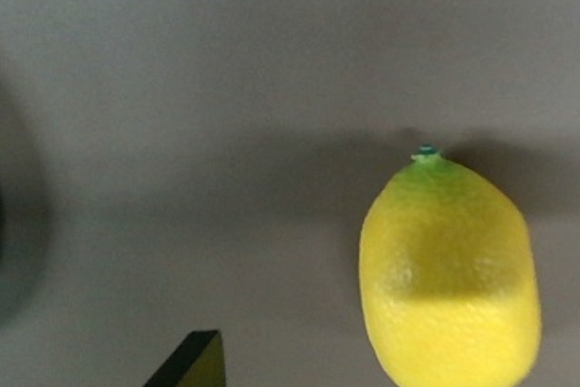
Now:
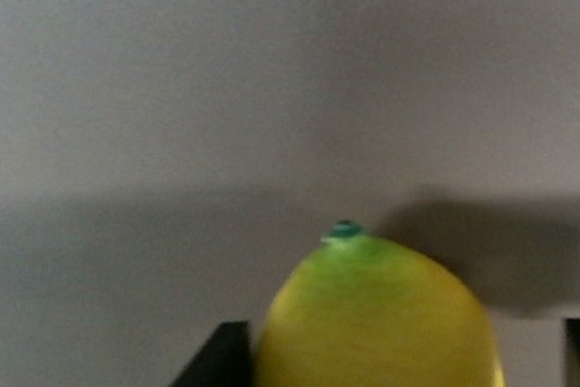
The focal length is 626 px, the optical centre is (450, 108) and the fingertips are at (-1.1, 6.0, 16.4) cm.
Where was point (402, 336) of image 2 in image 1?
[469, 216]
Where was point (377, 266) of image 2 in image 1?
[450, 174]
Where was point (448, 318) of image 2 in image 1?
[499, 210]
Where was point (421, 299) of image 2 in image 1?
[481, 196]
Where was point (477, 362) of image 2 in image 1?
[518, 242]
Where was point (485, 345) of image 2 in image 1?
[523, 234]
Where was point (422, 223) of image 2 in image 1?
[470, 154]
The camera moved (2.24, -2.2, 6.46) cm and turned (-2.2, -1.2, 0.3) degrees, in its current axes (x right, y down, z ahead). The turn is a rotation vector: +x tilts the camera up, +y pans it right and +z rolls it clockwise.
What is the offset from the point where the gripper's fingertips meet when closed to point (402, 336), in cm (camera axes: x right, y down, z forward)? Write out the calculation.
Match in image 1: (469, 216)
Lens distortion: small
Corrected for the turn = (469, 216) rotated by (2.2, 1.2, -0.3) degrees = (482, 191)
Parallax in y = 191 - 336 = -145 px
Pixels from centre = 191 - 108 = 83 px
Depth = (focal length × move down - pixels from centre × move ahead) / parallax = (626 × (-2.2) - 83 × 6.46) / (-145) = (-1377.2 - 536.18) / (-145) = -1913.38 / (-145) = 13.2 cm
Right of the camera = (x - centre x) × depth / focal length = (402 - 450) × 13.2 / 626 = -1.0 cm
Down from the camera = (y - centre y) × depth / focal length = (336 - 108) × 13.2 / 626 = 4.8 cm
From the fingertips = (right, down, depth) - fingertips = (-1.0, 4.8, 13.2) - (-1.1, 6.0, 16.4) = (0.1, -1.2, -3.2) cm
If I closed now, would that point be between the fingertips? maybe
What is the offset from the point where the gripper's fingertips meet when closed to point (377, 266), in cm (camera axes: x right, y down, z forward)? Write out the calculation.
Match in image 1: (450, 174)
Lens distortion: small
Corrected for the turn = (450, 174) rotated by (2.2, 1.2, -0.3) degrees = (463, 150)
Parallax in y = 150 - 266 = -116 px
Pixels from centre = 150 - 108 = 42 px
Depth = (focal length × move down - pixels from centre × move ahead) / parallax = (626 × (-2.2) - 42 × 6.46) / (-116) = (-1377.2 - 271.32) / (-116) = -1648.52 / (-116) = 14.2 cm
Right of the camera = (x - centre x) × depth / focal length = (377 - 450) × 14.2 / 626 = -1.7 cm
Down from the camera = (y - centre y) × depth / focal length = (266 - 108) × 14.2 / 626 = 3.6 cm
From the fingertips = (right, down, depth) - fingertips = (-1.7, 3.6, 14.2) - (-1.1, 6.0, 16.4) = (-0.6, -2.4, -2.2) cm
If I closed now, would that point be between the fingertips? no
